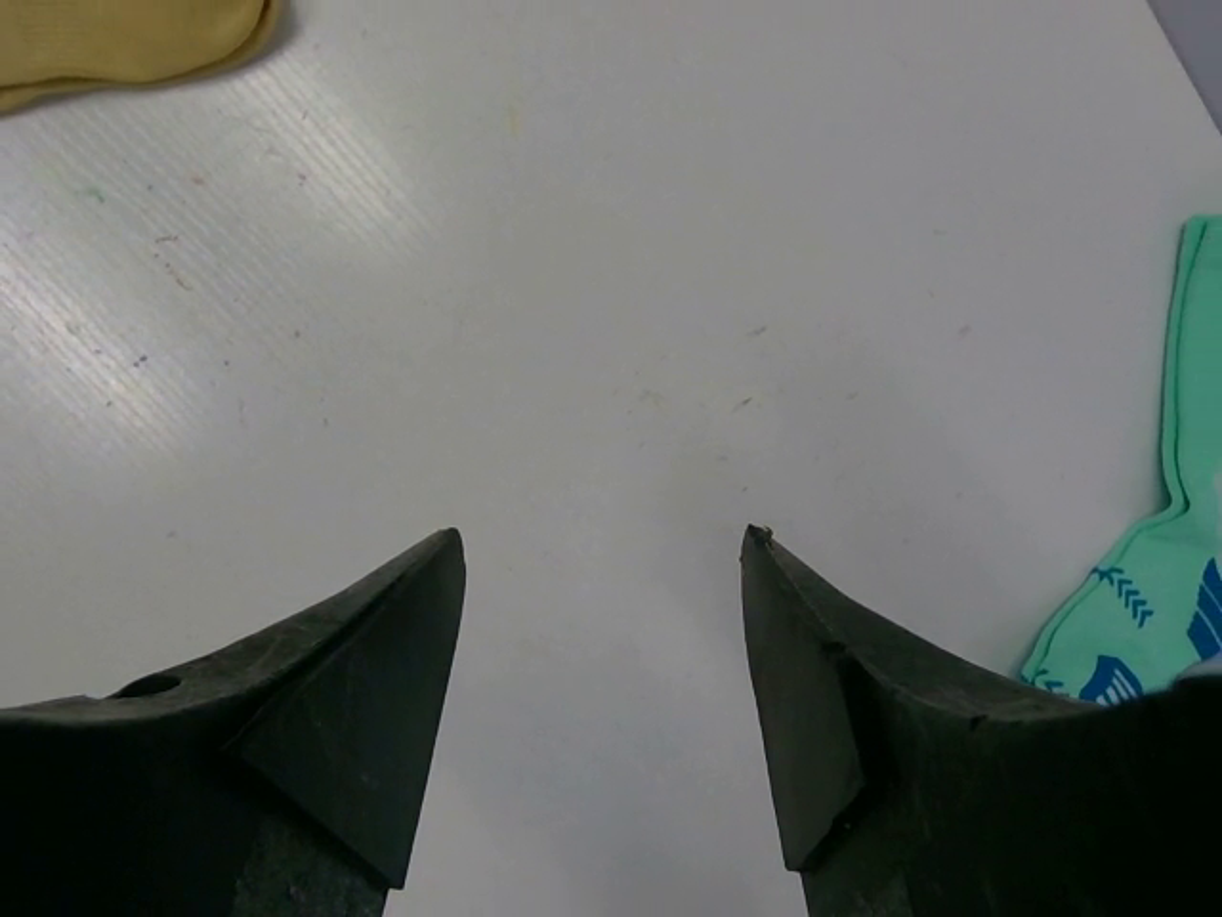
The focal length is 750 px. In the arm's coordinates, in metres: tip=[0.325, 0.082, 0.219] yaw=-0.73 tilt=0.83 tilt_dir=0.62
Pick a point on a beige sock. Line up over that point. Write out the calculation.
Beige sock: pixel (62, 46)
Spot straight below the gripper: (515, 463)
Error right in the picture ~ -0.176 m
Error up in the picture ~ 0.166 m
Picture right, in the arm's axes = (cos(yaw), sin(yaw)) = (cos(-0.73), sin(-0.73)) = (0.745, -0.667)
Picture up, in the arm's axes = (-sin(yaw), cos(yaw)) = (0.667, 0.745)
Move = error right * picture right + error up * picture up = -0.176 * (0.745, -0.667) + 0.166 * (0.667, 0.745) = (-0.020, 0.241) m
Target = tip + move = (0.325, 0.082) + (-0.020, 0.241) = (0.305, 0.323) m
Length of the move = sqrt((-0.020)**2 + 0.241**2) = 0.242 m
Lined up to begin with (within 0.02 m)? 0.242 >= 0.02, so no
